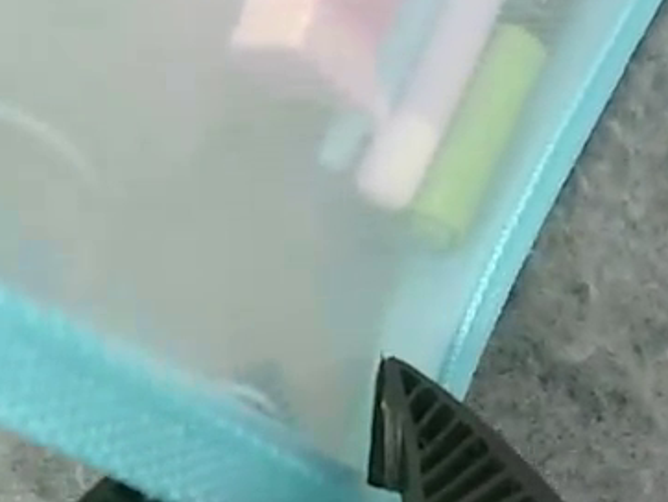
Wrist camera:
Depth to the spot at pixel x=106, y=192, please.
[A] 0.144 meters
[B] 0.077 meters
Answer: [A] 0.144 meters
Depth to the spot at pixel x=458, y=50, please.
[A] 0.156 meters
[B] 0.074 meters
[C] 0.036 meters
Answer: [A] 0.156 meters
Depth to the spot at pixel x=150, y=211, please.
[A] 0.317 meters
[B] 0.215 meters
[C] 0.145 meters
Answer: [C] 0.145 meters
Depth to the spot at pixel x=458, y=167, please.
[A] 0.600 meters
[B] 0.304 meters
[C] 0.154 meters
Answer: [C] 0.154 meters
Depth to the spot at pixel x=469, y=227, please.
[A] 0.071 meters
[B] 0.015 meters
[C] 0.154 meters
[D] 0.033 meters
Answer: [C] 0.154 meters
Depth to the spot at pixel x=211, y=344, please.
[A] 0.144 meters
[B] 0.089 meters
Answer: [A] 0.144 meters
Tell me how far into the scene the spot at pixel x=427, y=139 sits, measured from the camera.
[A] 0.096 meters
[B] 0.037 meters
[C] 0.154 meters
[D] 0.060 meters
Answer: [C] 0.154 meters
